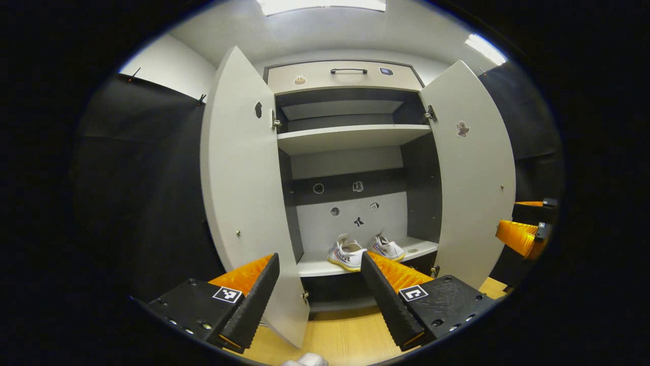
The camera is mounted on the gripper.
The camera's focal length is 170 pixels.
quick q: the shoe cabinet at pixel <350, 133> under 0.3 metres from the cam?
Answer:
Nope
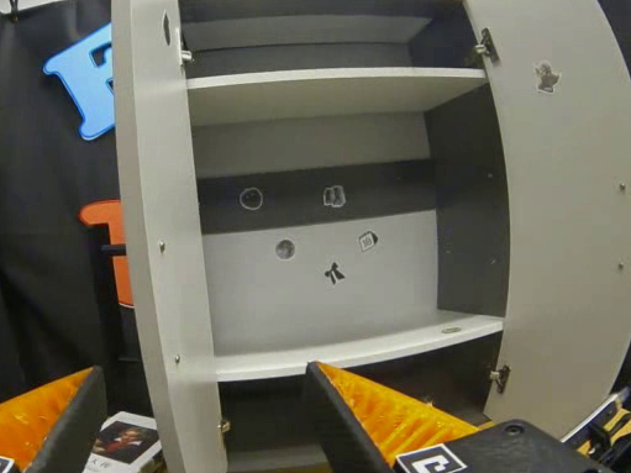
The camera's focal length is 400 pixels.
quick q: pixel <135, 136> under 0.1 metres from the cam?
Answer:
Nope
